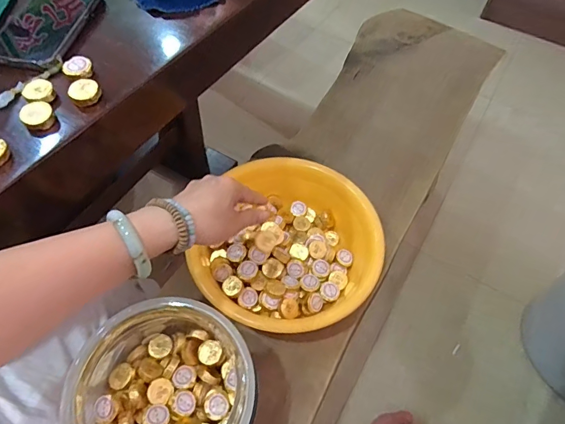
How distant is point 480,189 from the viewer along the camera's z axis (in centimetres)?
134.1

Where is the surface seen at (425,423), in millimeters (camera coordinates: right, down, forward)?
(340, 502, 959)

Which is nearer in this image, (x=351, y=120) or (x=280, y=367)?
(x=280, y=367)

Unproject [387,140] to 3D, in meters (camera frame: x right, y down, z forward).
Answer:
(0.219, -0.150, 0.843)

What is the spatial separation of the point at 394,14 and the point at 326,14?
2.876 ft

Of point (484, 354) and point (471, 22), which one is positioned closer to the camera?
point (484, 354)

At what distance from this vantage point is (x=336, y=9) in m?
1.899

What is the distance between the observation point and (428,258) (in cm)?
114.4

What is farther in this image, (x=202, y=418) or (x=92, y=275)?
(x=202, y=418)

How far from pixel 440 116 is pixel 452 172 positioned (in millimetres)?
496

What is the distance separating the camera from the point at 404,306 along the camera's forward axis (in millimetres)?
1090

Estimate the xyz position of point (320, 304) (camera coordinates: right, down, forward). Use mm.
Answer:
(56, 136, 592)

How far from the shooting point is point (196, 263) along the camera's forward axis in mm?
565

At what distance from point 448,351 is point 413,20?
0.879m

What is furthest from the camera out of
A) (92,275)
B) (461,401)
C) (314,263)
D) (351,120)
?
(461,401)

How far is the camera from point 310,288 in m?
0.610

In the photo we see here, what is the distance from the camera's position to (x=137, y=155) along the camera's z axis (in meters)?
1.040

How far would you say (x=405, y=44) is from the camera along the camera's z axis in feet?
3.356

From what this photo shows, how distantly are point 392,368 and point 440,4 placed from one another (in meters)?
1.709

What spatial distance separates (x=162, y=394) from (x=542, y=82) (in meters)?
1.657

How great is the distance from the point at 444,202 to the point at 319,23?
3.432 feet

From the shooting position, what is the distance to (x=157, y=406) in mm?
462

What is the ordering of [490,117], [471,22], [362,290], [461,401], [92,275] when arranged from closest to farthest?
[92,275] < [362,290] < [461,401] < [490,117] < [471,22]
